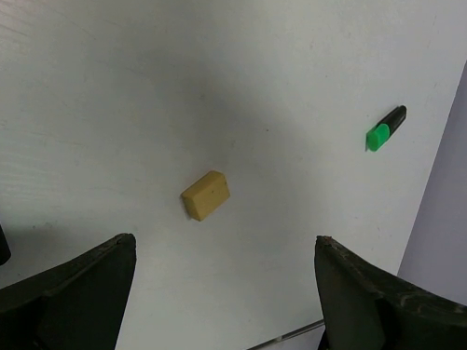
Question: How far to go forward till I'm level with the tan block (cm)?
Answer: about 8.6 centimeters

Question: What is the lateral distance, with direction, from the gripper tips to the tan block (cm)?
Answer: left by 1.6 centimeters

